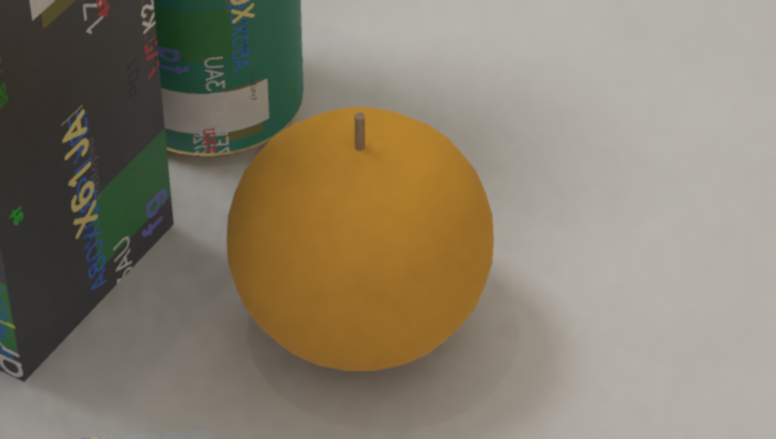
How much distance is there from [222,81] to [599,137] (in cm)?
11.1

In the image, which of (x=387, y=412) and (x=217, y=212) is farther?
(x=217, y=212)

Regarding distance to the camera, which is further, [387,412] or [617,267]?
[617,267]

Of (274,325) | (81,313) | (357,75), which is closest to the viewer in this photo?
(274,325)

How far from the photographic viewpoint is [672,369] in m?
0.53

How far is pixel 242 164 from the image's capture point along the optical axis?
589mm

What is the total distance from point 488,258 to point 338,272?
1.68 inches

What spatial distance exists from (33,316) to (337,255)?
0.274 ft

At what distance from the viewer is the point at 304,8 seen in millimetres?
639

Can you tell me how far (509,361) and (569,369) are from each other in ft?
0.05

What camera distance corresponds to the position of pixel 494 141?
59.6 cm

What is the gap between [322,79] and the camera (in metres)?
0.61

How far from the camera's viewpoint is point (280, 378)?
0.53 m

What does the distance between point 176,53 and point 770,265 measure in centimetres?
16.9

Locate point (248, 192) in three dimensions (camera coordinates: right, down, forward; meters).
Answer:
(-0.034, -0.007, 0.507)

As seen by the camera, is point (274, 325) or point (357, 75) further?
point (357, 75)

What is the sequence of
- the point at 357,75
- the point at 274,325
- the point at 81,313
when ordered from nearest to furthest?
1. the point at 274,325
2. the point at 81,313
3. the point at 357,75

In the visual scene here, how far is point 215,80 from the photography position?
1.857ft

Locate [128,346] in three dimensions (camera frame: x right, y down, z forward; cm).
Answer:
(-6.7, 3.3, 53.9)

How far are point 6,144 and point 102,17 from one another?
0.04m

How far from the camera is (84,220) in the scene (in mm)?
526

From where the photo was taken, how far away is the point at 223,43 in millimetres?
558

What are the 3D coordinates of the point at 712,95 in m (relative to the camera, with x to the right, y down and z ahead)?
(0.095, -0.036, 0.611)
